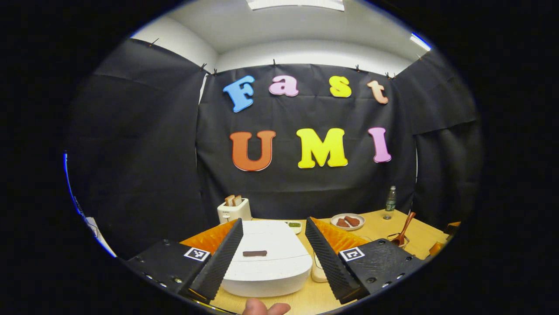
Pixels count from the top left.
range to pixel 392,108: 754 millimetres
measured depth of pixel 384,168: 801 millimetres
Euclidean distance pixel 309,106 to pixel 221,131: 648 millimetres
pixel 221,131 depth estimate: 909 millimetres
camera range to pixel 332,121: 862 millimetres
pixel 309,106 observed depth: 878 millimetres
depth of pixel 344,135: 852 millimetres
